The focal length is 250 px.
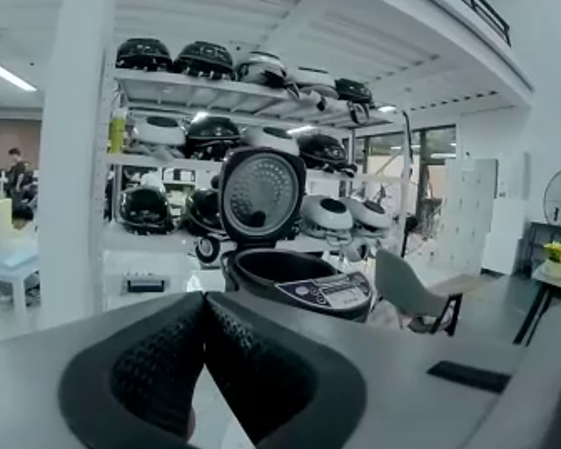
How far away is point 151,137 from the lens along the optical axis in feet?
3.417

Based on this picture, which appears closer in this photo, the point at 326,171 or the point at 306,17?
the point at 326,171

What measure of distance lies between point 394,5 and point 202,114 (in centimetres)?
164.7

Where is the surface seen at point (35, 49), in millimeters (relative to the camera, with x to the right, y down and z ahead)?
(-2995, -2187, 1696)

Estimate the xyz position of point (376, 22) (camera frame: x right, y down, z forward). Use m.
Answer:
(1.014, -1.758, 1.932)

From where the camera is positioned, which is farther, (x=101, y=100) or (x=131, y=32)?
(x=131, y=32)

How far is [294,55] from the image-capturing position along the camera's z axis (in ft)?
9.232

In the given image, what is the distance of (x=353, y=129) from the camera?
7.486 ft

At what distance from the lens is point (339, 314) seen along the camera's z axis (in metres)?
0.440

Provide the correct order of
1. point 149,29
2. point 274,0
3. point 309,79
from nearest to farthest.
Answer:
point 309,79
point 274,0
point 149,29

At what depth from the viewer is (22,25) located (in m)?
1.189

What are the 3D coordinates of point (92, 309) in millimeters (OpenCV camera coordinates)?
(-890, 476, 1032)

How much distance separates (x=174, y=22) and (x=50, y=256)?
2.439 metres

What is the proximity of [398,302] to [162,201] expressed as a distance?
141.7 cm

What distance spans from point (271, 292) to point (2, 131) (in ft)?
23.996

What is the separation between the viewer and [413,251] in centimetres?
510.2

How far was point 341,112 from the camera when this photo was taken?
1507mm

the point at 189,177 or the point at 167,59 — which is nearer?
the point at 167,59

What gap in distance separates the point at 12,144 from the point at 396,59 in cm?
780.7

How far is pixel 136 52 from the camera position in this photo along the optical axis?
2.790 feet

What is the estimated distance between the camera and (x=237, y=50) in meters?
2.619

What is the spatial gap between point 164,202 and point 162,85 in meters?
0.681

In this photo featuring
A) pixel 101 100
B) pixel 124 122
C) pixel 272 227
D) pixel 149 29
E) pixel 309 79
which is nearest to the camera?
pixel 272 227
